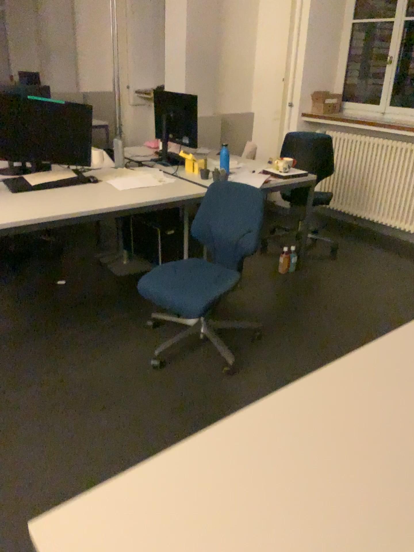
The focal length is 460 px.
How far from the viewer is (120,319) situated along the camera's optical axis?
9.17 ft

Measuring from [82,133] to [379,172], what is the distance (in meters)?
2.69

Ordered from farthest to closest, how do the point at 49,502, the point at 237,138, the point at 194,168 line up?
the point at 237,138, the point at 194,168, the point at 49,502

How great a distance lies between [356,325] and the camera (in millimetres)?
2801

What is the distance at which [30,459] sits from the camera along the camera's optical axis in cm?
179

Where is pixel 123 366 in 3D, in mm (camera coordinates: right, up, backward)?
(-426, -495, -2359)

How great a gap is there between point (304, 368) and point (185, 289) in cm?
75

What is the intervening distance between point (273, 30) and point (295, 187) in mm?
1878

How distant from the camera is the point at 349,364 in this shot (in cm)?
121

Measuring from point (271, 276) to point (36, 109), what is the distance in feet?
6.29

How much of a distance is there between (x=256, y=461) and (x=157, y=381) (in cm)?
141

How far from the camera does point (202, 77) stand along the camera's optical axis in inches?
173

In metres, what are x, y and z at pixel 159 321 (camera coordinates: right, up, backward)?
(-0.28, -0.31, -2.76)

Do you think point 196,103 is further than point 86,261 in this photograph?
Yes

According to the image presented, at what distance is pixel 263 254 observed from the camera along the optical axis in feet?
12.6

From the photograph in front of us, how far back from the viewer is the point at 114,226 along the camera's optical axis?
13.2 ft

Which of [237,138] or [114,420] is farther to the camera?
[237,138]

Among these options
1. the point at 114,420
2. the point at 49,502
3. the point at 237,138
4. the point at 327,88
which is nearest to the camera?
the point at 49,502

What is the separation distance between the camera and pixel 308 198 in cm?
339

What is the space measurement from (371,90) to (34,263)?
135 inches

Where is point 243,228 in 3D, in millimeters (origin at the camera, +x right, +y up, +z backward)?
(195, 215, -2398)

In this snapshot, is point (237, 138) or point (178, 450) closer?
point (178, 450)

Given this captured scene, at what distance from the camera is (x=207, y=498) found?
2.67ft
